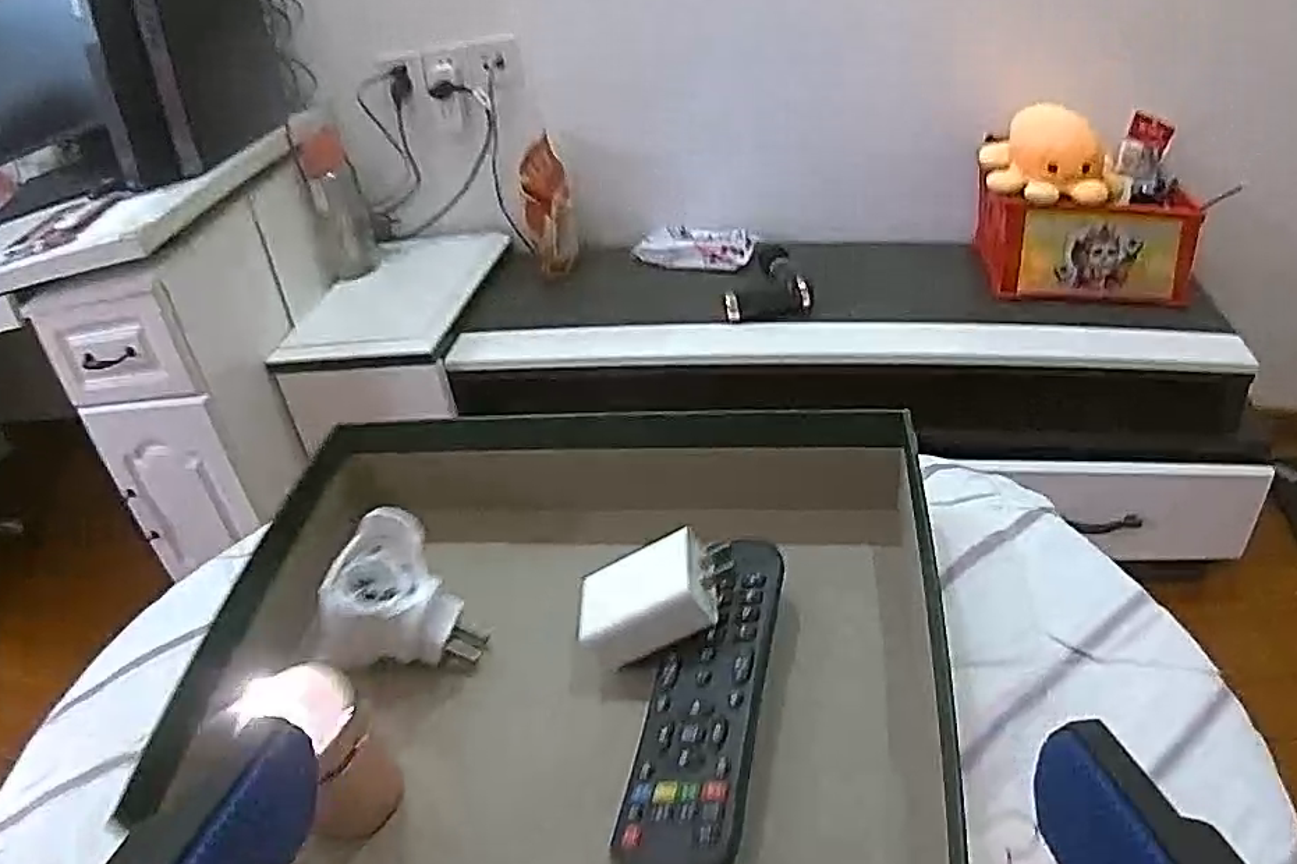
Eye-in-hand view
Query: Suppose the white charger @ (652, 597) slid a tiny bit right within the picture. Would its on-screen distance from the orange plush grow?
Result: No.
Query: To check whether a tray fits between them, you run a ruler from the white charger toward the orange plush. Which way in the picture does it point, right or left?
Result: Right.
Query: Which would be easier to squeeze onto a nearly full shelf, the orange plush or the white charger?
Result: The white charger.
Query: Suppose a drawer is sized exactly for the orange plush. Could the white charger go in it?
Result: Yes.
